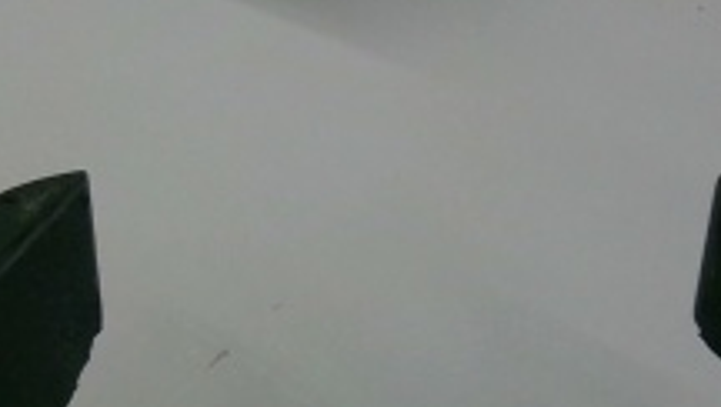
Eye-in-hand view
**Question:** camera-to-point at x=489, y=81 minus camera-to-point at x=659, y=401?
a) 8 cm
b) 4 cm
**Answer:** a

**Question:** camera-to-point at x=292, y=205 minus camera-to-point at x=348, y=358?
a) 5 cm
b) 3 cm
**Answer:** b

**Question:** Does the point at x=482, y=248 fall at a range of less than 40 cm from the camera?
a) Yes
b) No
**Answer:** a

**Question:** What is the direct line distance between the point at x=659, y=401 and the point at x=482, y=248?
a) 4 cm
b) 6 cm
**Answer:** b

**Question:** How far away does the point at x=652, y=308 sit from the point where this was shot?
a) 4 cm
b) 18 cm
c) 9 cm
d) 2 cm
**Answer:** b

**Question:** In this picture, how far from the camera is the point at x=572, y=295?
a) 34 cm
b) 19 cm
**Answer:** b

